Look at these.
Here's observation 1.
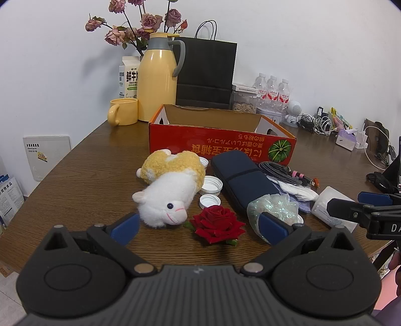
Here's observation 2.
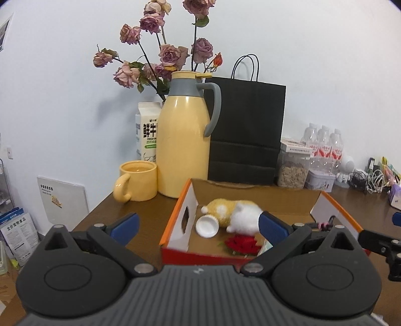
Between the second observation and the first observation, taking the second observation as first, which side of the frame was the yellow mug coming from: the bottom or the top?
the bottom
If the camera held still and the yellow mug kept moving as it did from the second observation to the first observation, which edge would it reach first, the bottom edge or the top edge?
the top edge
